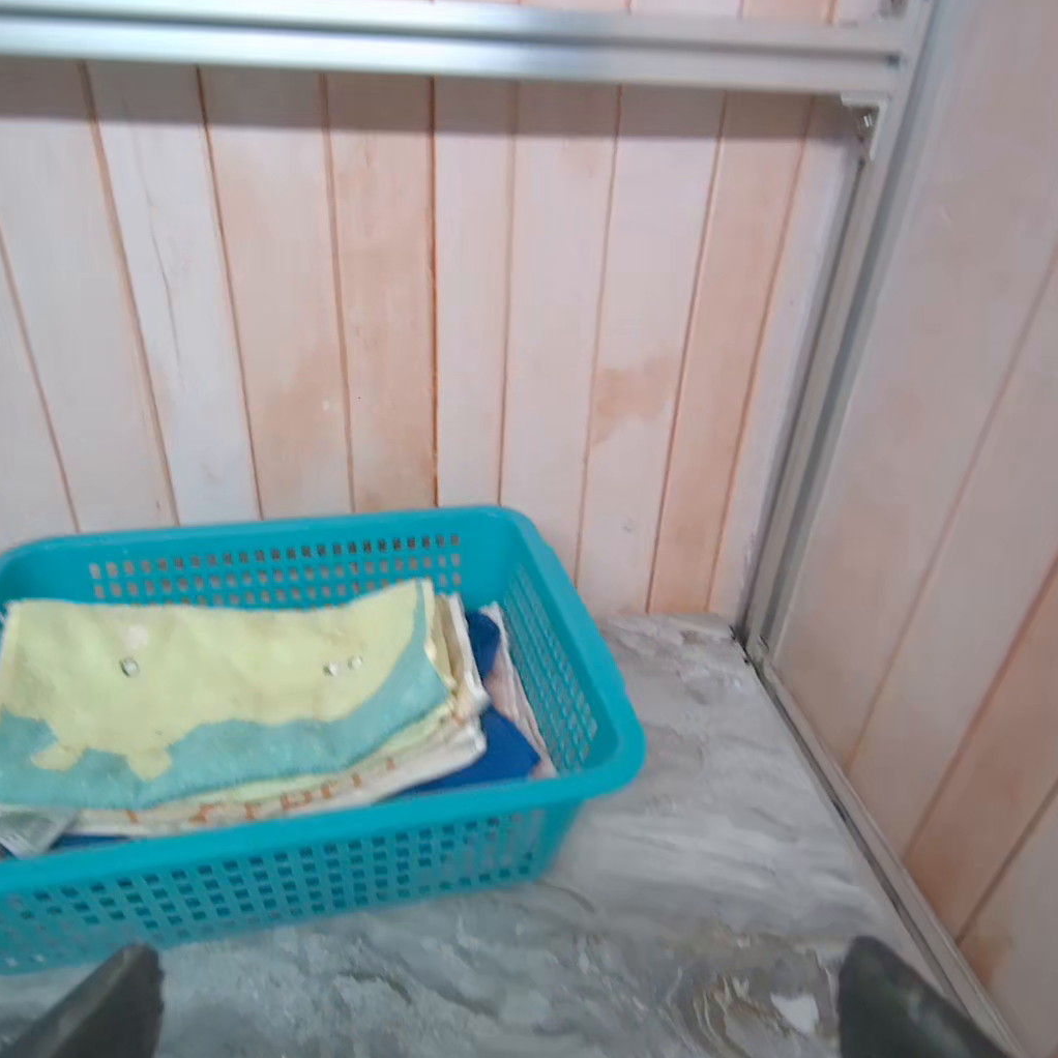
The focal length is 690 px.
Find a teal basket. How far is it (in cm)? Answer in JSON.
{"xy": [240, 539], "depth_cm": 47.4}
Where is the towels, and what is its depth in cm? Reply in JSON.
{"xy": [216, 705], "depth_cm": 39.5}
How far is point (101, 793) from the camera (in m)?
0.338
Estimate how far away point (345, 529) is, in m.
0.486
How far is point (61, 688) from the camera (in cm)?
37.5
